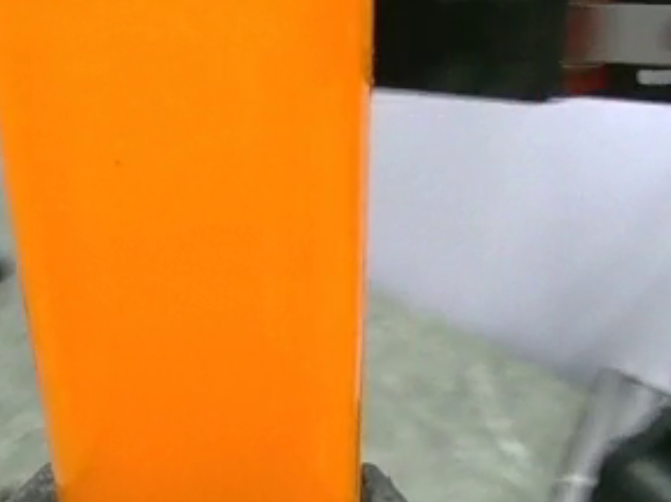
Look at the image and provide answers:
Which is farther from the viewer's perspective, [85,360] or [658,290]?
[658,290]

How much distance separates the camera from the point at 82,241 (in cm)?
8.6

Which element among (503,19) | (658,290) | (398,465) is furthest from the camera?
(658,290)

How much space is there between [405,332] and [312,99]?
692 mm

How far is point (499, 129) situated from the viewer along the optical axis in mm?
768

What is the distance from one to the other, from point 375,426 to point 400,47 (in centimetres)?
50.9

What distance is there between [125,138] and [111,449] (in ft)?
0.102

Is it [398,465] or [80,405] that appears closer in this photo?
[80,405]

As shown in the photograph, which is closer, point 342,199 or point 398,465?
point 342,199

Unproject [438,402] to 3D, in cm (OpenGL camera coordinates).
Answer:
(7.1, -10.8, -70.9)

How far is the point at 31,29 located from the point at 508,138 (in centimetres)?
70.8

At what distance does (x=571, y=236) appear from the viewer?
2.547 ft

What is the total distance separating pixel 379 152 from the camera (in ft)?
2.658

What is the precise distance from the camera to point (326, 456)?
0.336ft

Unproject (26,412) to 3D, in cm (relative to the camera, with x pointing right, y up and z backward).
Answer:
(-18.0, -9.4, -57.3)

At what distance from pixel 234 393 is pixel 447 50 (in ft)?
0.319

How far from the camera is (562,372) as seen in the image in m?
0.819

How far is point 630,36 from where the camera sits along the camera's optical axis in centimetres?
16.5

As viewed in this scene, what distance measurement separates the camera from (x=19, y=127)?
0.084 meters

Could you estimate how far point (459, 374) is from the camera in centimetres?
74.8

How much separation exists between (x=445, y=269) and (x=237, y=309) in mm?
741

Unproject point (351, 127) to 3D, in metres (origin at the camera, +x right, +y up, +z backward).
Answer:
(0.001, 0.011, -0.092)

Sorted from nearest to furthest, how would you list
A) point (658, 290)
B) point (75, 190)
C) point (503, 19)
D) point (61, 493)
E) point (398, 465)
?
point (75, 190) → point (61, 493) → point (503, 19) → point (398, 465) → point (658, 290)
